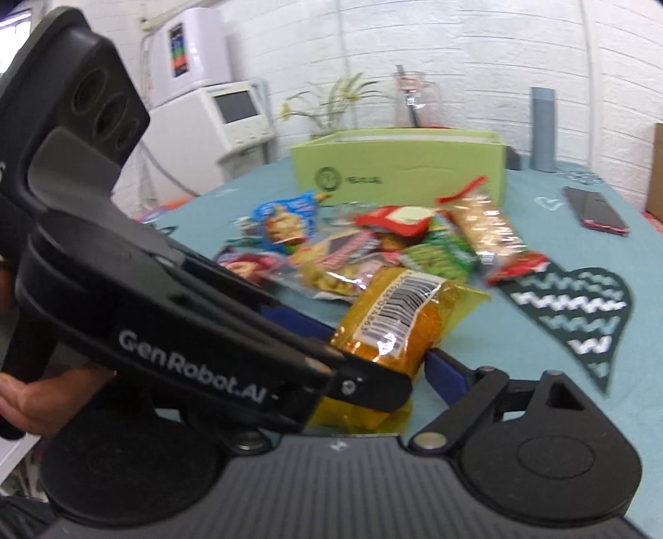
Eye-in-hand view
Measured from the camera, the packet at (x=398, y=328) is 12.8 cm away.
Point (x=490, y=249) lies at roughly 21.5 cm from the camera.
In this image, the depth of point (x=270, y=31) is roughly 72.1 cm.
Point (x=542, y=112) appears at a camera distance of 46.1 cm.
The z-distance from the camera to point (x=571, y=230) is 29.0 cm.
